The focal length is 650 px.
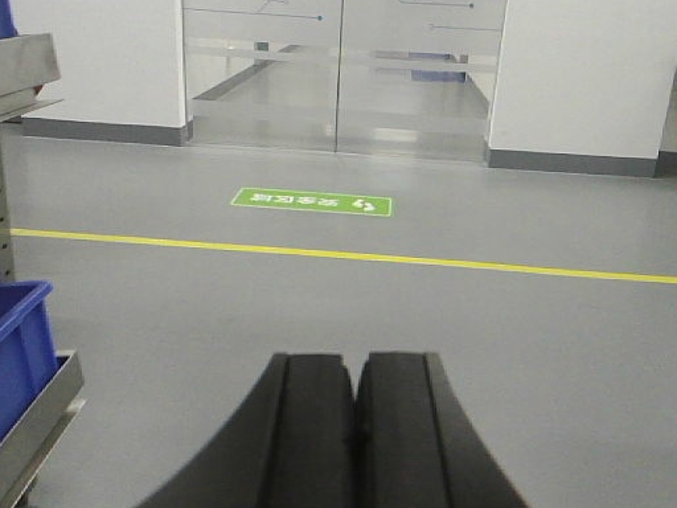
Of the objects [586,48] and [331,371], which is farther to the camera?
[586,48]

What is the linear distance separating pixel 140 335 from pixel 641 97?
2.97 m

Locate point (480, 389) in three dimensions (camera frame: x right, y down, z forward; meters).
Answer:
(0.373, 0.354, 1.735)

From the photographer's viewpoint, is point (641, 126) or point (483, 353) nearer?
point (483, 353)

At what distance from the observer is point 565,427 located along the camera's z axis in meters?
1.60

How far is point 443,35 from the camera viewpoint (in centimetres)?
352.9

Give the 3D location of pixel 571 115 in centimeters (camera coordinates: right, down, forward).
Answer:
(130.5, -77.3, 359.5)

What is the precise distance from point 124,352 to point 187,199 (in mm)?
1292

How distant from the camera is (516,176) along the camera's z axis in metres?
3.56

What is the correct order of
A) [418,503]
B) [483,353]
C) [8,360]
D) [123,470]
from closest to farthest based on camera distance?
1. [418,503]
2. [8,360]
3. [123,470]
4. [483,353]

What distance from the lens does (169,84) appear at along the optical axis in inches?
146.34

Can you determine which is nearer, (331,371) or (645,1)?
(331,371)

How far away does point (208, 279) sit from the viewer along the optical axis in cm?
224.8

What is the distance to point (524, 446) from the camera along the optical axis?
5.040 ft

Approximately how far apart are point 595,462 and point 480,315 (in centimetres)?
66.8

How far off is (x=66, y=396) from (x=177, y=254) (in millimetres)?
1326

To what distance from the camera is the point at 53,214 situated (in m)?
2.75

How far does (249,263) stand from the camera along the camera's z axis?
7.793 feet

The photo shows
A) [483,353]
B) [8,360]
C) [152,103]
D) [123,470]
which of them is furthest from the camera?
[152,103]

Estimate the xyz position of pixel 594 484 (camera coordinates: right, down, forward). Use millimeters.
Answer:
(548, 492, 1435)

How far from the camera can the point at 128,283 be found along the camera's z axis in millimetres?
2203

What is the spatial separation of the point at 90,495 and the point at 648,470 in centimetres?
118.9

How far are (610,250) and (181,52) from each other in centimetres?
251.4
